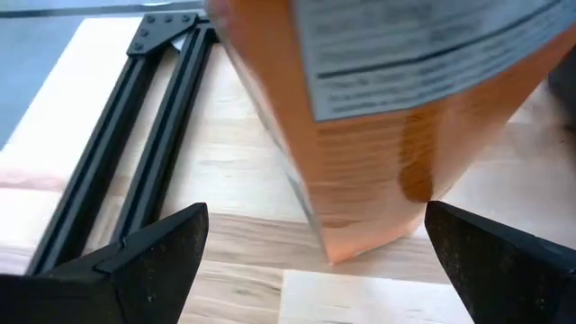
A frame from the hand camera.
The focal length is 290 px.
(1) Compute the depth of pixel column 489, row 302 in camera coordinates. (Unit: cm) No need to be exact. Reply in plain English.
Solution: The camera sees pixel column 489, row 302 at a depth of 8 cm.
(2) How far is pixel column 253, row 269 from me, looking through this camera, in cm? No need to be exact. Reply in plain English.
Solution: Seen from the camera, pixel column 253, row 269 lies at a depth of 22 cm.
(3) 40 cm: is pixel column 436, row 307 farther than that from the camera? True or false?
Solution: false
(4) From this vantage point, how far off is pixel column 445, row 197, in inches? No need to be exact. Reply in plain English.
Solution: Relative to the camera, pixel column 445, row 197 sits at a depth of 9 in.
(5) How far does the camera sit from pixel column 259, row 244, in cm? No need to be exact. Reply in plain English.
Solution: From the lens, pixel column 259, row 244 is about 22 cm away.
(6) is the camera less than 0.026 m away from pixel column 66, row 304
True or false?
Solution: false
